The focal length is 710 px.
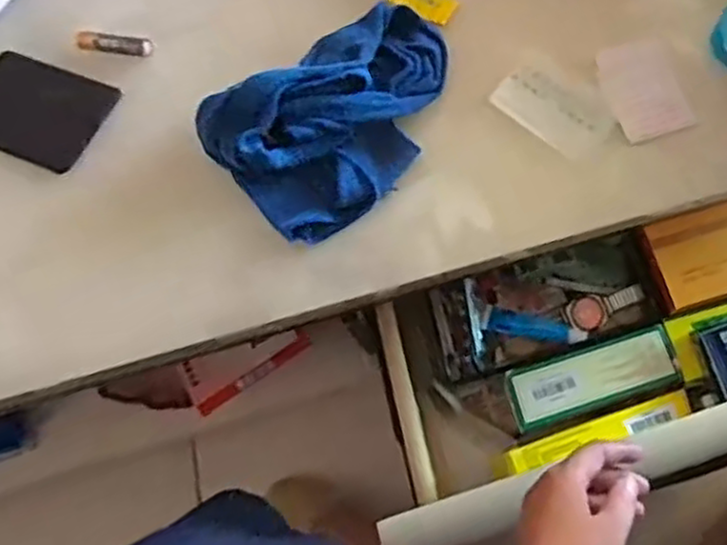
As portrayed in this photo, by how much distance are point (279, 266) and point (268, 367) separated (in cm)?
22.3

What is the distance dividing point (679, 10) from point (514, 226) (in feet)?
0.717

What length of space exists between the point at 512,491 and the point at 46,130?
41.4cm

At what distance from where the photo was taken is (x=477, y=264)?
45.7 centimetres

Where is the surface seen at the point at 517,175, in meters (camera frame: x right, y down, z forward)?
(0.104, -0.065, 0.461)

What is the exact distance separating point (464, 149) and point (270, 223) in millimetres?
134

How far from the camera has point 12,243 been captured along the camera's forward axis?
0.498 m

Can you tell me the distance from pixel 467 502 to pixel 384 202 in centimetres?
24.1

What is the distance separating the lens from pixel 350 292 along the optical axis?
18.29 inches

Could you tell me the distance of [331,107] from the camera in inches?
18.21

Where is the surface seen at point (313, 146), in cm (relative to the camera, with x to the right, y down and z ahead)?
(-2.9, -8.3, 46.4)

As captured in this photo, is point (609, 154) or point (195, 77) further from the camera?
point (195, 77)

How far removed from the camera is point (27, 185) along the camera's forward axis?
19.98 inches

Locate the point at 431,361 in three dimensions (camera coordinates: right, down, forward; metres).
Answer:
(0.066, 0.077, 0.661)

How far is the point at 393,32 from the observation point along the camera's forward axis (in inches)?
19.02

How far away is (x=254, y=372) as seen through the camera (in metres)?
0.672

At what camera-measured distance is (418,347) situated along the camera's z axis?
66.1 centimetres

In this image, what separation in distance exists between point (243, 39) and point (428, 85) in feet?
0.481

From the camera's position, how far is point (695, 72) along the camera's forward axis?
0.467m
